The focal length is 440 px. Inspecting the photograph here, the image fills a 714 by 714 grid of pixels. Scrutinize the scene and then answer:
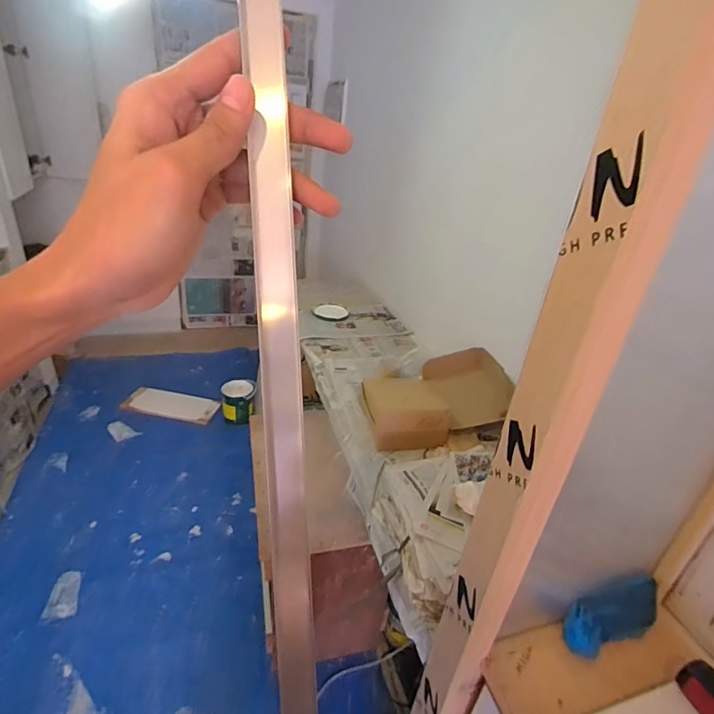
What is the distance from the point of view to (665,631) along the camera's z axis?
852mm

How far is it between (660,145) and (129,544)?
2200mm

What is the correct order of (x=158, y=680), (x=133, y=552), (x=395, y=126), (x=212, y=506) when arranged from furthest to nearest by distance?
(x=395, y=126)
(x=212, y=506)
(x=133, y=552)
(x=158, y=680)

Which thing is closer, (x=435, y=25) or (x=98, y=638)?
(x=98, y=638)

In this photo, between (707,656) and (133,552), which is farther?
(133,552)

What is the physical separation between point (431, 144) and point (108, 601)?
7.928 feet

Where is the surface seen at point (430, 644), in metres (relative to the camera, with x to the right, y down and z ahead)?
(0.142, 0.554, 0.855)

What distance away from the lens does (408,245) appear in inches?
92.60

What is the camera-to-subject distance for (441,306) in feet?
6.81

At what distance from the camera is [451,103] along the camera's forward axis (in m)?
2.05

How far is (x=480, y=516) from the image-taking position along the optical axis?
62.0cm

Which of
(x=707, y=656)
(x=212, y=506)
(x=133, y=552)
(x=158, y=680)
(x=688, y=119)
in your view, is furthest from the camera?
(x=212, y=506)

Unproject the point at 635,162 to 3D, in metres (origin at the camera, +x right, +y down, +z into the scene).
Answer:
(0.231, -0.162, 0.368)

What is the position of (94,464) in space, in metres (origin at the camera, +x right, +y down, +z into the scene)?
(-1.385, 0.564, 2.340)

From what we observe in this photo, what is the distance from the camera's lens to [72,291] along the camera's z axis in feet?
0.64

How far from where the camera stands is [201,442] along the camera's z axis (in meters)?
2.56

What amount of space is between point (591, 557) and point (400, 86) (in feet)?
7.72

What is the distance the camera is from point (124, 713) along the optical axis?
137.1 cm

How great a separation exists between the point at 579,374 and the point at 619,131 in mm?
224

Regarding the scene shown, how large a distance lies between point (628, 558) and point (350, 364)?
1.11m

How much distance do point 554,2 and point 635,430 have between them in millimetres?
1443

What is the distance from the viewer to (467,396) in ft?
4.83

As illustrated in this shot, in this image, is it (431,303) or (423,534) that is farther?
(431,303)
